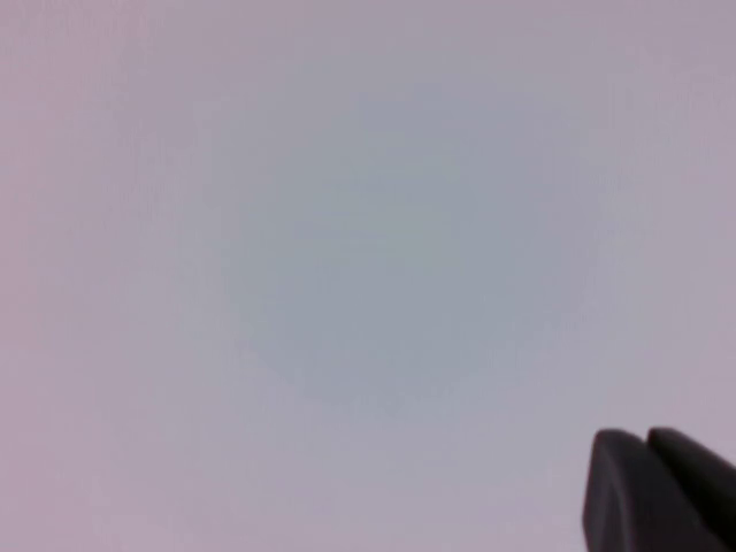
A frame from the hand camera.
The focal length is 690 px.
[request] From the camera's point of view, is pixel (660, 487) more than 4 centimeters away?
[reply] Yes.
[request] Which object lies further away from the lens, pixel (726, 212) or pixel (721, 481)?
[reply] pixel (726, 212)
[request] Distance of pixel (619, 478) from camera < 13 centimeters?
[reply] Yes.
[request] How far is pixel (722, 275) from me, looking through this camera? Give it in centimetres. Round it. Leave out the unit.
[reply] 37
[request] How far apart are pixel (721, 481) and pixel (660, 487) in real space, point to point? Give it in centimetres. Round it. Leave out the unit.
[reply] 1
